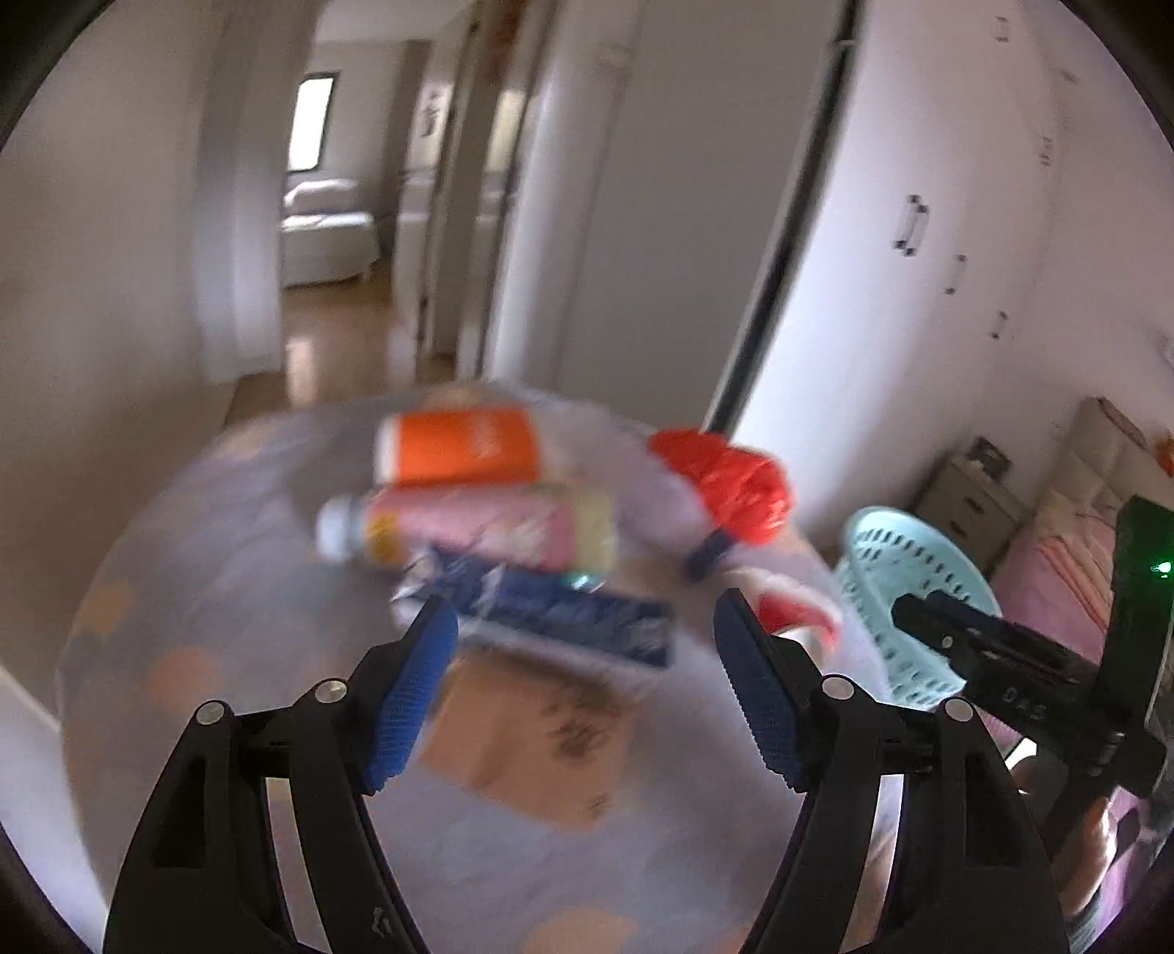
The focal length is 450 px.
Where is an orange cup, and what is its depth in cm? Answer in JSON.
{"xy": [463, 448], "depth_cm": 26.5}
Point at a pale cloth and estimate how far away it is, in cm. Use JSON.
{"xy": [221, 573], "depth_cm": 21.3}
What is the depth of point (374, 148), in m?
3.215
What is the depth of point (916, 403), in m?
1.116
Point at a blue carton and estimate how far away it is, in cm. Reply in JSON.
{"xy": [573, 617], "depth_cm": 20.7}
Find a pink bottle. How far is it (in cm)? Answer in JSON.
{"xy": [478, 529], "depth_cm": 22.6}
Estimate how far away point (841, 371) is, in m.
0.765
